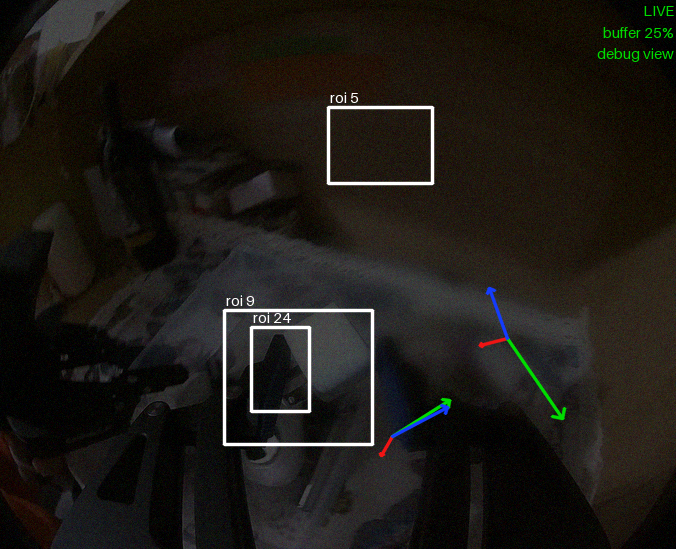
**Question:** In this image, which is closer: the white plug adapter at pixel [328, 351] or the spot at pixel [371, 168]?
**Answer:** the white plug adapter at pixel [328, 351]

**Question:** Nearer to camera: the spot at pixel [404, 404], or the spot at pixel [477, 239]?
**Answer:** the spot at pixel [404, 404]

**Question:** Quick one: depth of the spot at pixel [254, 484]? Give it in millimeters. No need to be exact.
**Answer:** around 148 mm

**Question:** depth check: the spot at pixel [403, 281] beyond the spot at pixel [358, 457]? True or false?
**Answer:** true

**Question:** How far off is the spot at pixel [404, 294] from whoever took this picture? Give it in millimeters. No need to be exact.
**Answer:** around 293 mm

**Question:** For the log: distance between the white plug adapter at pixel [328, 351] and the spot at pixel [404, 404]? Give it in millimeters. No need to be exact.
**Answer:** around 44 mm

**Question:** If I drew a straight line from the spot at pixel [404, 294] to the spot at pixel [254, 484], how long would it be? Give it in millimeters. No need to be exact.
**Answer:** around 248 mm

